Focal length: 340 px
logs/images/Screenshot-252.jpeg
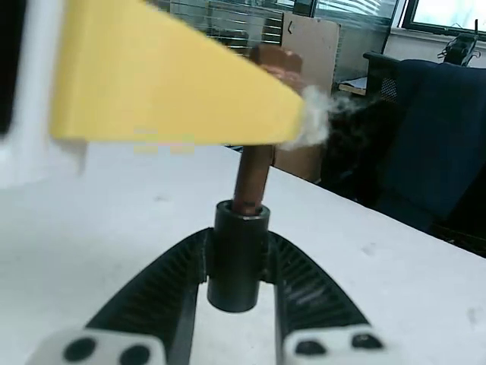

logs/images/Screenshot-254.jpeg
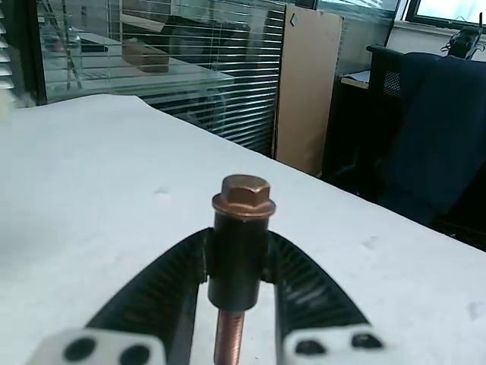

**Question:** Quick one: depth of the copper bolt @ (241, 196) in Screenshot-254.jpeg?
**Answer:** 11.6 centimetres

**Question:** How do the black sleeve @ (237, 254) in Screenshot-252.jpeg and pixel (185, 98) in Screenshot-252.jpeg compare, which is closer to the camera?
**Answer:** Pixel (185, 98) in Screenshot-252.jpeg

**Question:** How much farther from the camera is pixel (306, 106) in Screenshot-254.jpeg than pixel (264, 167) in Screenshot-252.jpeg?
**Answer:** 103.9 centimetres

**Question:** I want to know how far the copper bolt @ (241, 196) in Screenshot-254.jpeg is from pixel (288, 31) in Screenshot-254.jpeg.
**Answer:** 95.3 centimetres

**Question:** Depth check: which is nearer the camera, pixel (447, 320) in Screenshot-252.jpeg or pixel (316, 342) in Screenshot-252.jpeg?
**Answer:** Pixel (316, 342) in Screenshot-252.jpeg

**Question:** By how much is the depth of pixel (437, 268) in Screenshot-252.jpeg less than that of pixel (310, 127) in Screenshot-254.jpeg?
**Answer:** 88.4 centimetres

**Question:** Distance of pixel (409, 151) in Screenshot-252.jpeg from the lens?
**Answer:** 43.1 centimetres

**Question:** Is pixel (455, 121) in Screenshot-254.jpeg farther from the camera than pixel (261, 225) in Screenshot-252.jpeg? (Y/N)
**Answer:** Y

